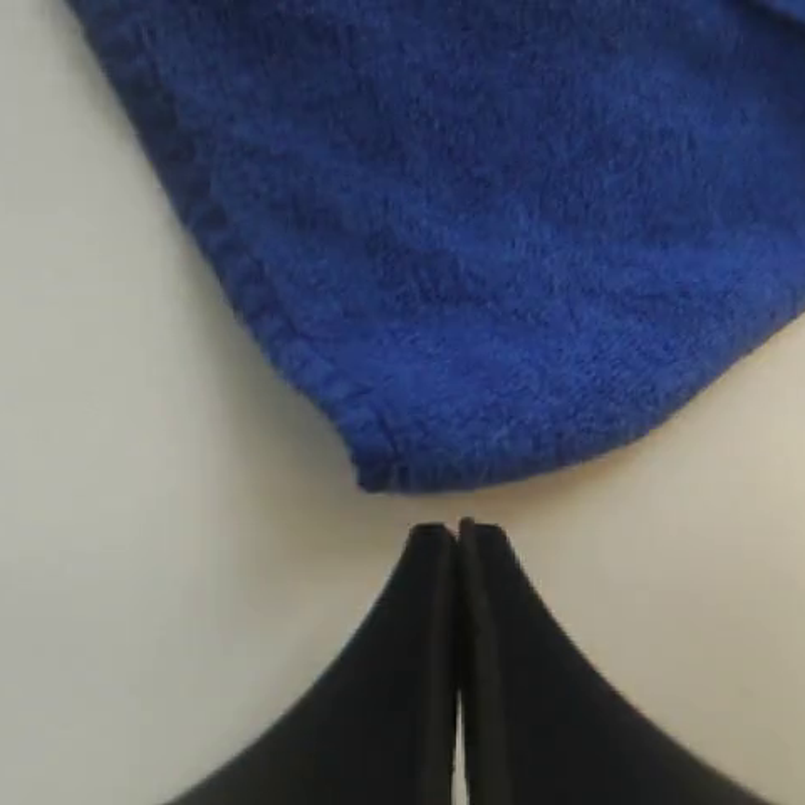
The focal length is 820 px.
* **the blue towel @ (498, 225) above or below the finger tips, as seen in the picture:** above
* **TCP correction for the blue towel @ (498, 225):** 1cm right, 4cm up
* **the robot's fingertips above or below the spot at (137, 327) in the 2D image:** below
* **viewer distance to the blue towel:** 14cm
